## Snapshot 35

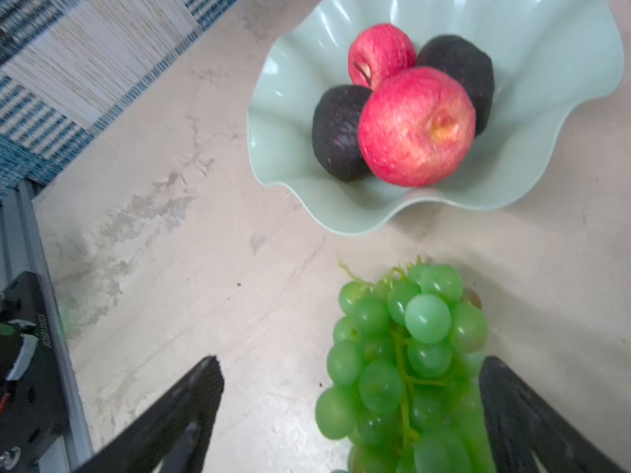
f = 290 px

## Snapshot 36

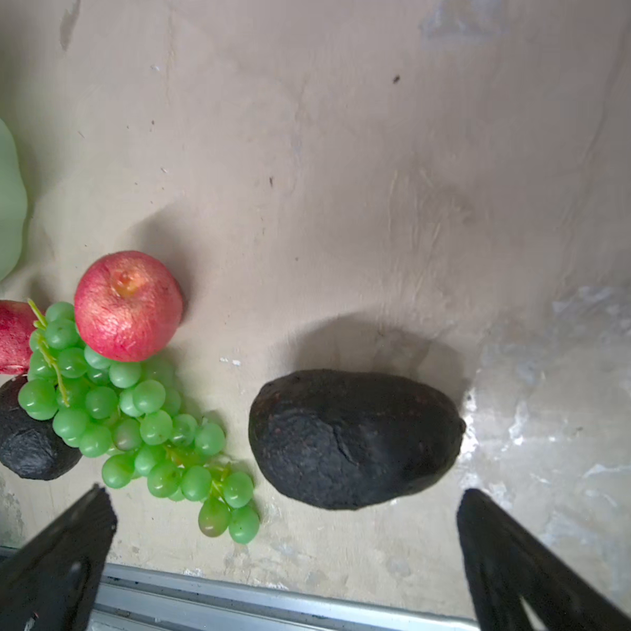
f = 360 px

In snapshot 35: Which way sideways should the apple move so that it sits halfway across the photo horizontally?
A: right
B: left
B: left
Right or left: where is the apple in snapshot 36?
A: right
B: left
B: left
